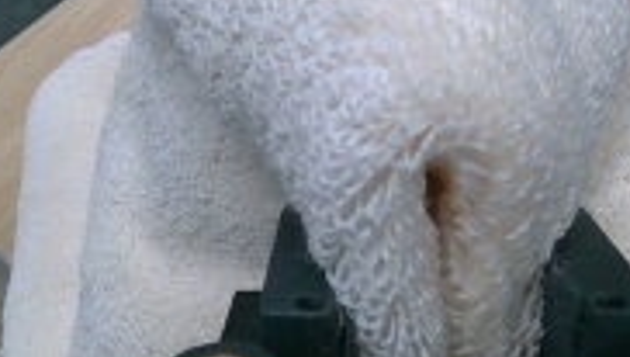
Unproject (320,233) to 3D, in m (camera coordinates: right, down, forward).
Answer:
(0.001, 0.006, 0.081)

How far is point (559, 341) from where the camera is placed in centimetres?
8.2

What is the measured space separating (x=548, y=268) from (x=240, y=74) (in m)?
0.04

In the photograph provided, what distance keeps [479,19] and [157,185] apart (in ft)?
0.20

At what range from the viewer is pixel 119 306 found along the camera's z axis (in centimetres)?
12.4

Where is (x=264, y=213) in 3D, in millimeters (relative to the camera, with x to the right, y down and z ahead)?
(-7, 5, 106)

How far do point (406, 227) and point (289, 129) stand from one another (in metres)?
0.02

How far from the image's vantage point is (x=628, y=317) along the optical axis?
0.243ft

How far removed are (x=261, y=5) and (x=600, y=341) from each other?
0.168 ft

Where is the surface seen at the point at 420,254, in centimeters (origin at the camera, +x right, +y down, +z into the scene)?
(1.2, 0.8, 8.1)

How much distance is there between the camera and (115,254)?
126 millimetres

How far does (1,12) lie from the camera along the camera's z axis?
143.6cm

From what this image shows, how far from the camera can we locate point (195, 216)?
4.44 inches

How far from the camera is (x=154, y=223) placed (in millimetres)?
121

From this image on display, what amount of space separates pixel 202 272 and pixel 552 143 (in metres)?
0.06

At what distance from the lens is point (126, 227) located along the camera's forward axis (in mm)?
126

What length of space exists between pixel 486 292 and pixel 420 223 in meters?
0.01

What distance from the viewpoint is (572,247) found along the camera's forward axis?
8.7 centimetres
